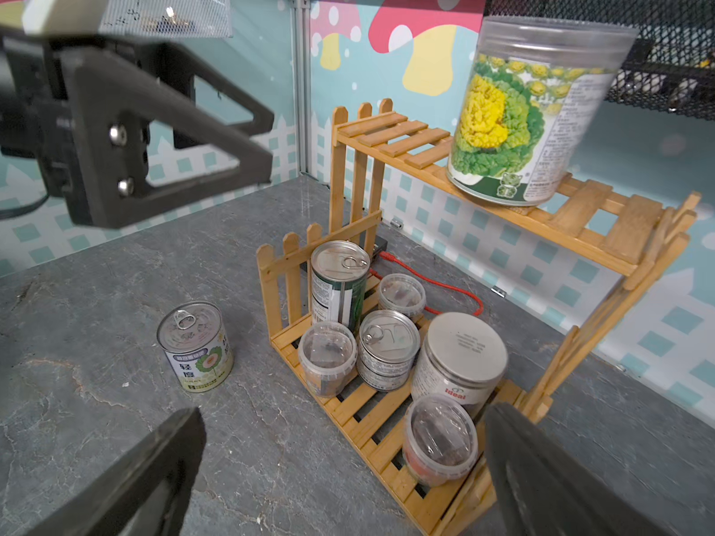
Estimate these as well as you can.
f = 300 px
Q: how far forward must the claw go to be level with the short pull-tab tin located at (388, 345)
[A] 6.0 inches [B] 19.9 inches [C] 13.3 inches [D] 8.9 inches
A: D
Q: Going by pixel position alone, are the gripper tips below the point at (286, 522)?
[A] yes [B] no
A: B
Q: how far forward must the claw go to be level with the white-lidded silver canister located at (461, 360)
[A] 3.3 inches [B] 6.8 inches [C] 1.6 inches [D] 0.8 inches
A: B
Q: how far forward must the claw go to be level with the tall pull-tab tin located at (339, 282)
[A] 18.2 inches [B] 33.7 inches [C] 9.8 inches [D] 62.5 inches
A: C
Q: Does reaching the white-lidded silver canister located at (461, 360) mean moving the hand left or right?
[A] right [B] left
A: A
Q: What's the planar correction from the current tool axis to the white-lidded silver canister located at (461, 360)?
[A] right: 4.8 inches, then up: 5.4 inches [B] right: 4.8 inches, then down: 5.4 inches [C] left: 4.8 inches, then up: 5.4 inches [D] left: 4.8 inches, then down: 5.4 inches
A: B
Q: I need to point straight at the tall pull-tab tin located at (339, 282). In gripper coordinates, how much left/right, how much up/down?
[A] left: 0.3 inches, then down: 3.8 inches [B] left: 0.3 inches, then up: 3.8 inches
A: A
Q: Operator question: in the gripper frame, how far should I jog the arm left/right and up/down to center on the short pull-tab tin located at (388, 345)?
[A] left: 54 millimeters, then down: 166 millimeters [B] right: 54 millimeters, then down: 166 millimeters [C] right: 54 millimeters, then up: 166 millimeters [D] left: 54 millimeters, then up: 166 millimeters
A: B
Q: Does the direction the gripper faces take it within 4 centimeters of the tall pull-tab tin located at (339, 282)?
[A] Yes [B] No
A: B
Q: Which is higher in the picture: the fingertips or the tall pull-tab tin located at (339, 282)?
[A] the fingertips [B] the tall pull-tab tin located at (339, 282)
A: B
